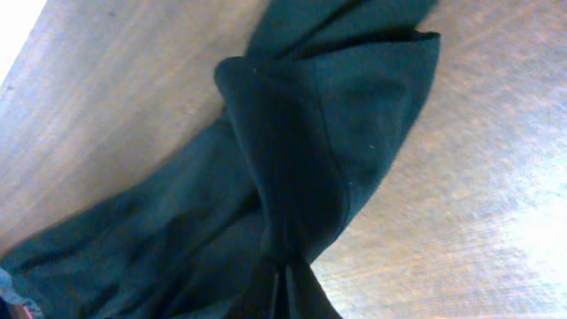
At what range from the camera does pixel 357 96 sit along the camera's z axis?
0.584ft

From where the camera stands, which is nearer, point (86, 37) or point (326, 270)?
point (326, 270)

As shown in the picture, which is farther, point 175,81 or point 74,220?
point 74,220

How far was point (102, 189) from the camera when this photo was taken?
1.058ft

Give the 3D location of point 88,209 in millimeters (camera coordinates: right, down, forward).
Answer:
(-235, 61, 345)

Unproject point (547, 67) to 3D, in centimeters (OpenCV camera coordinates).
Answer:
(12.7, -4.4, 13.8)

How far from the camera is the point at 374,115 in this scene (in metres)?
0.18

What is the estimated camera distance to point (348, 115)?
7.23 inches

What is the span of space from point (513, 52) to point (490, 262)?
11.8 cm

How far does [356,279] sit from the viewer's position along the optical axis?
0.21 m

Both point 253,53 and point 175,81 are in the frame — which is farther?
point 175,81

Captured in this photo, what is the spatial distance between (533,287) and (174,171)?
0.880ft

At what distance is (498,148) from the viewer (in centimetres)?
15.5

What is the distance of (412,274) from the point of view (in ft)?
0.64

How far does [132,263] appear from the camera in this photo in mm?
326

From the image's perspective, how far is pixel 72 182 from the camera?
345 millimetres

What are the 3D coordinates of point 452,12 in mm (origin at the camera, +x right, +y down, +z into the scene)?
(88, -76, 149)

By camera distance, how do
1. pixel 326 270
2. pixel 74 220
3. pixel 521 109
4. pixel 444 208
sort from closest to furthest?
pixel 521 109 → pixel 444 208 → pixel 326 270 → pixel 74 220

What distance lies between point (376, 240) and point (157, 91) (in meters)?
0.21

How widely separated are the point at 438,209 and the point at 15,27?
1.436 feet

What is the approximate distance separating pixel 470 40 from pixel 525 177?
0.08 m

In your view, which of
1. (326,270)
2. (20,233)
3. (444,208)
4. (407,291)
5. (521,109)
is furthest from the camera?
(20,233)

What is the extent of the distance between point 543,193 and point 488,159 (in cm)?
3.0
